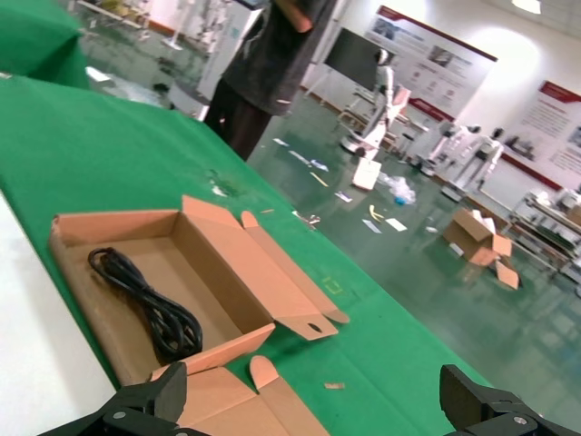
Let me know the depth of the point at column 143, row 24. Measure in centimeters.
around 522.9 centimeters
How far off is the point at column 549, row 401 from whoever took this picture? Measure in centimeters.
around 236.7 centimeters
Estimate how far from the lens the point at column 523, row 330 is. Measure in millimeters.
around 3225 millimeters
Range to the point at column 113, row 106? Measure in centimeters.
around 89.2 centimeters
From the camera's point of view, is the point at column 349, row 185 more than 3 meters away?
yep
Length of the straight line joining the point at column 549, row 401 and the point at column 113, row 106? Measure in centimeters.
around 303.5 centimeters
